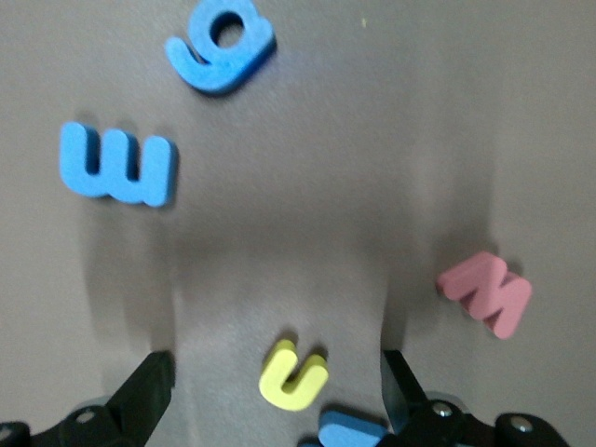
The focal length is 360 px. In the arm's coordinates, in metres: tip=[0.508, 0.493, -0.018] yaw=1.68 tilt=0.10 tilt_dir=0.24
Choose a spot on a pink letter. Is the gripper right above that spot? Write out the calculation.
Pink letter: pixel (486, 292)
Where the gripper would land: (276, 356)
Offset right in the picture ~ 0.083 m
Offset up in the picture ~ 0.037 m
Picture right, in the arm's axes = (cos(yaw), sin(yaw)) = (cos(1.68), sin(1.68)) = (-0.109, 0.994)
Picture up, in the arm's axes = (-sin(yaw), cos(yaw)) = (-0.994, -0.109)
Move = offset right * picture right + offset up * picture up = 0.083 * (-0.109, 0.994) + 0.037 * (-0.994, -0.109) = (-0.046, 0.078) m
New position = tip + move = (0.508, 0.493) + (-0.046, 0.078) = (0.462, 0.571) m
Distance to move = sqrt((-0.046)**2 + 0.078**2) = 0.091 m
Lined up (within 0.02 m)? 0.091 >= 0.02, so no
